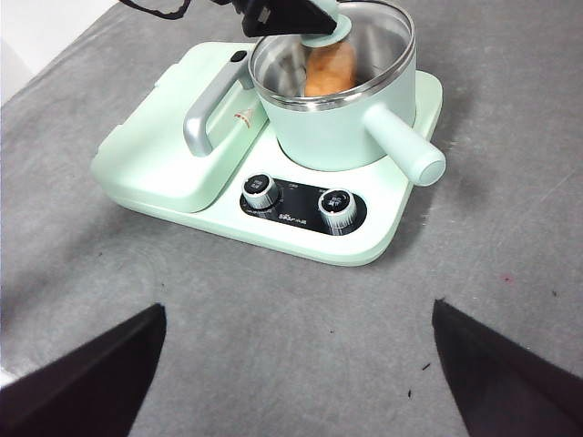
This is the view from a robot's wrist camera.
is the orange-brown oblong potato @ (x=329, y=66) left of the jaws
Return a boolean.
false
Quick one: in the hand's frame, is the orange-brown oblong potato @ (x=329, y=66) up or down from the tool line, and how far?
up 6.4 centimeters
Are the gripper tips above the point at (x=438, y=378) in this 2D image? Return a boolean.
true
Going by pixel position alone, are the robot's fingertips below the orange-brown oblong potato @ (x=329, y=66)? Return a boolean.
true
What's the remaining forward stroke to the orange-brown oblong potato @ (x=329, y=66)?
30.0 centimeters
